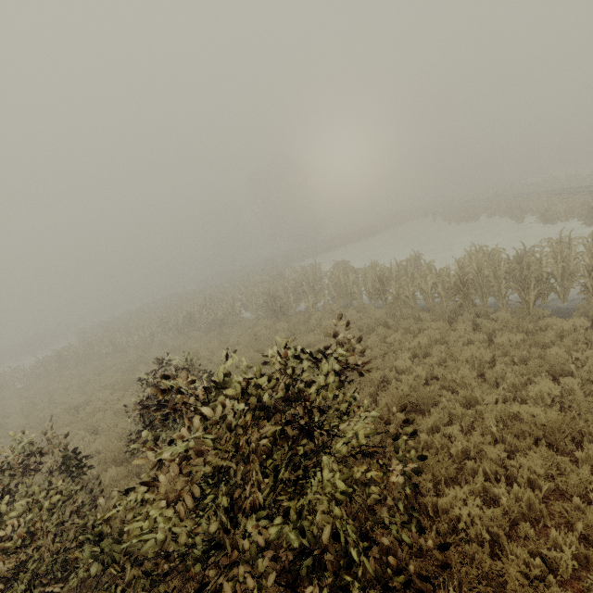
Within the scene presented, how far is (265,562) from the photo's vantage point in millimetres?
3586

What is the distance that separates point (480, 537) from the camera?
418 cm

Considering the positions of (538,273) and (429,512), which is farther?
(538,273)

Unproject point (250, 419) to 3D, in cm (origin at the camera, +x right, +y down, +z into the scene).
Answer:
(-40, 108, 260)

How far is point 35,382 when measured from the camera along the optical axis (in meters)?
21.6

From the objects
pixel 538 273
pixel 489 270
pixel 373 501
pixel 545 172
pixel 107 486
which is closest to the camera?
pixel 373 501

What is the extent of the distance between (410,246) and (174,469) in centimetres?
2971

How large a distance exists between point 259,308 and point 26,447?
1480 cm

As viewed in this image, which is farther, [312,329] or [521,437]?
[312,329]

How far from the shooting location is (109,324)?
33.6m

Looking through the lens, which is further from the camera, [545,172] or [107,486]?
[545,172]

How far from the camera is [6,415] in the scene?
16.4 meters

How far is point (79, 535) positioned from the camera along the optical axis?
14.7 ft

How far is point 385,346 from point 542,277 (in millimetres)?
5513

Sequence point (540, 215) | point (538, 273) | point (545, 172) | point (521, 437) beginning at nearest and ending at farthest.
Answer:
1. point (521, 437)
2. point (538, 273)
3. point (540, 215)
4. point (545, 172)

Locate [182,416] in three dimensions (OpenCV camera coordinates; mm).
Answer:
(-1789, 1876, 4637)

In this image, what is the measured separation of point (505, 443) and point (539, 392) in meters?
1.41

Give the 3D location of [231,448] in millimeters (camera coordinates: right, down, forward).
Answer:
(-699, 1632, 3174)

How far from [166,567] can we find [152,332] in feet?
72.4

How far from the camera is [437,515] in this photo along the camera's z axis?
4660mm

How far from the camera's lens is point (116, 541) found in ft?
11.7
